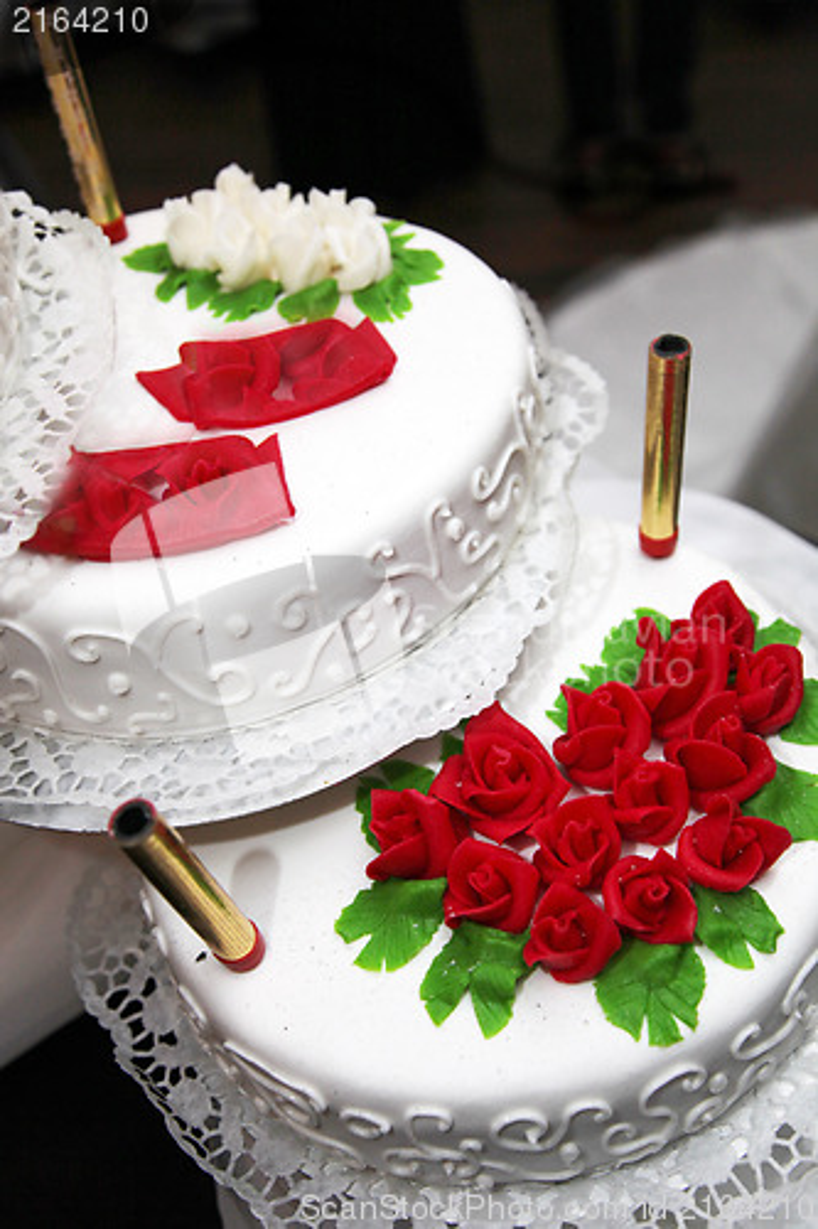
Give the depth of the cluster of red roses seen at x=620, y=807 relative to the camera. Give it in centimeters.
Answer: I'd estimate 61.9 centimetres.
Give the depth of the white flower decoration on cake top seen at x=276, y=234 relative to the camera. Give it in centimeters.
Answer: I'd estimate 69.9 centimetres.
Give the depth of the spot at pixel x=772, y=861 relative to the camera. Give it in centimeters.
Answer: I'd estimate 61.3 centimetres.
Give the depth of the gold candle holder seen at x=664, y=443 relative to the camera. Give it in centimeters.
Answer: I'd estimate 69.4 centimetres.
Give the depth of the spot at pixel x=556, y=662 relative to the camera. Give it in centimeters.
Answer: I'd estimate 69.6 centimetres.
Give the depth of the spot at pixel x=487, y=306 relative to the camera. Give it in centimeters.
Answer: I'd estimate 69.3 centimetres.
